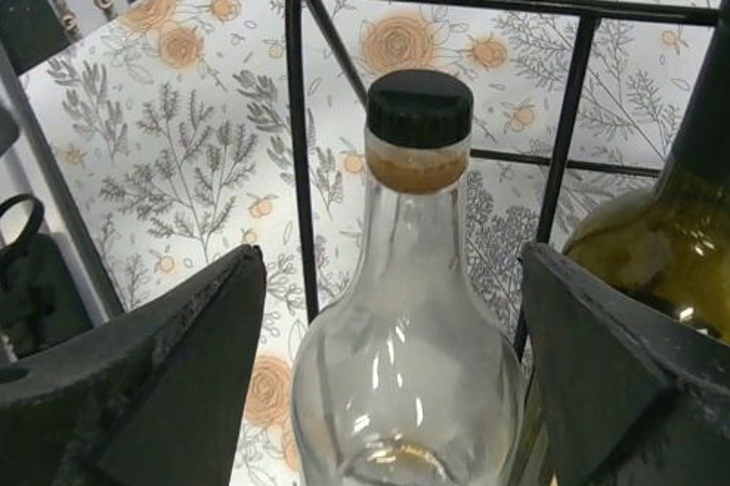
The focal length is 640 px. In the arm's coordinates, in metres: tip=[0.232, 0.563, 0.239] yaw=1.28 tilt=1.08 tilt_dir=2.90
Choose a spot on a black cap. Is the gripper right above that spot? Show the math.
Black cap: at (421, 104)
Going straight down, the gripper lands at: (408, 268)
Offset right in the picture: about 0.007 m
Offset up in the picture: about 0.040 m
Picture right, in the arm's axes = (cos(yaw), sin(yaw)) = (cos(1.28), sin(1.28)) = (0.287, 0.958)
Picture up, in the arm's axes = (-sin(yaw), cos(yaw)) = (-0.958, 0.287)
Move = offset right * picture right + offset up * picture up = 0.007 * (0.287, 0.958) + 0.040 * (-0.958, 0.287) = (-0.036, 0.018) m
New position = tip + move = (0.232, 0.563) + (-0.036, 0.018) = (0.196, 0.581) m
Distance to move = sqrt((-0.036)^2 + 0.018^2) = 0.040 m
Lined up (within 0.02 m)? 0.040 >= 0.02, so no
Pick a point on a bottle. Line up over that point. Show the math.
Bottle: at (408, 378)
Going straight down, the gripper lands at: (408, 268)
Offset right in the picture: about -0.003 m
Offset up in the picture: about -0.034 m
Picture right, in the arm's axes = (cos(yaw), sin(yaw)) = (cos(1.28), sin(1.28)) = (0.287, 0.958)
Picture up, in the arm's axes = (-sin(yaw), cos(yaw)) = (-0.958, 0.287)
Move = offset right * picture right + offset up * picture up = -0.003 * (0.287, 0.958) + (-0.034) * (-0.958, 0.287) = (0.032, -0.013) m
New position = tip + move = (0.232, 0.563) + (0.032, -0.013) = (0.264, 0.550) m
Distance to move = sqrt(0.032^2 + (-0.013)^2) = 0.035 m
Already lined up (within 0.02 m)? 0.035 >= 0.02, so no
